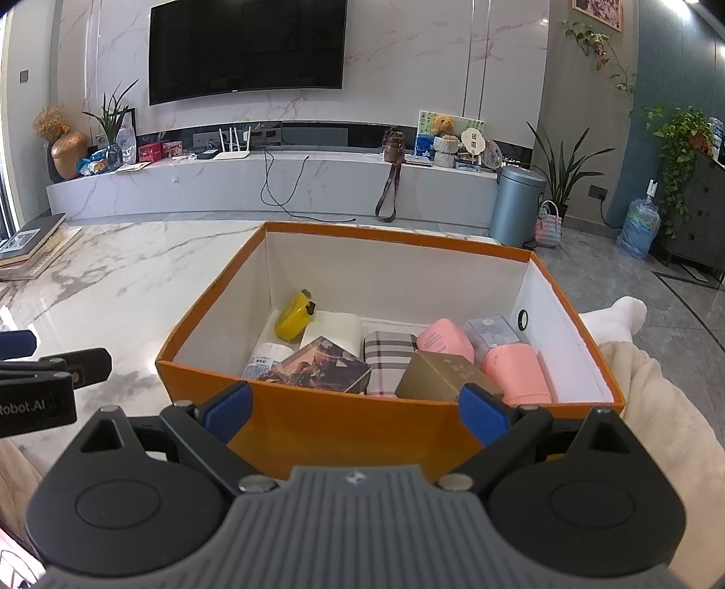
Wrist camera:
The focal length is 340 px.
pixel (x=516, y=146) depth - 67.9 in.
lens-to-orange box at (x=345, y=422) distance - 6.7 in.
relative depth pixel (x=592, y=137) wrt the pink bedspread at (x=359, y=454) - Not visible.
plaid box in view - 1.
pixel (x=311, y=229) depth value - 13.3 in.
